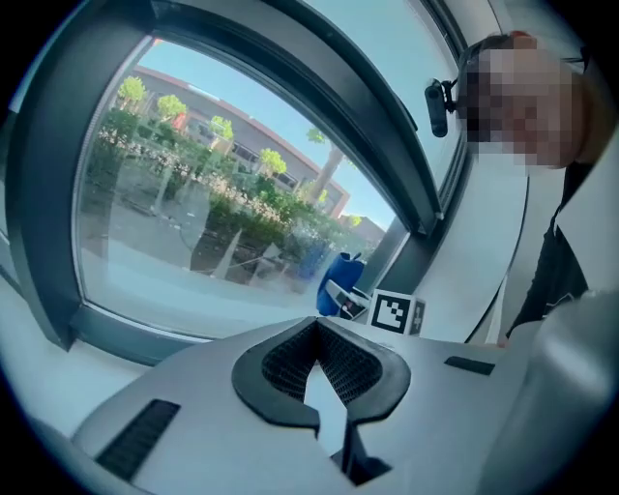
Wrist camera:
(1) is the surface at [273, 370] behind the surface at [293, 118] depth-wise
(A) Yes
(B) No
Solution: B
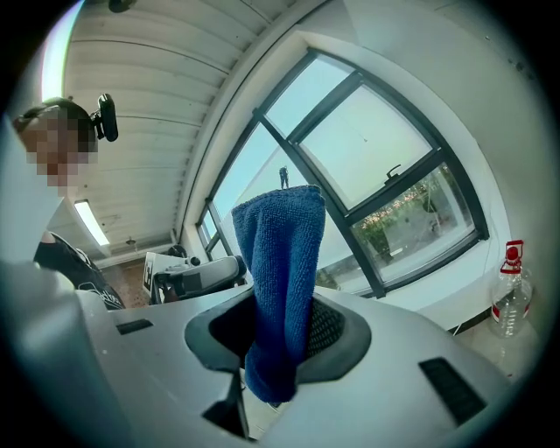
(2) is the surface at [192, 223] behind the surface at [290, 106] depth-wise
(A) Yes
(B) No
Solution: A
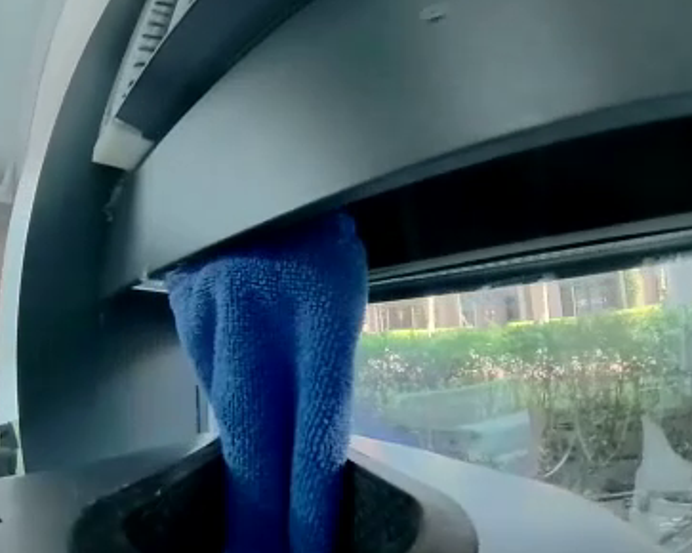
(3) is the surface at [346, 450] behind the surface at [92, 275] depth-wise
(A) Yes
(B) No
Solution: B
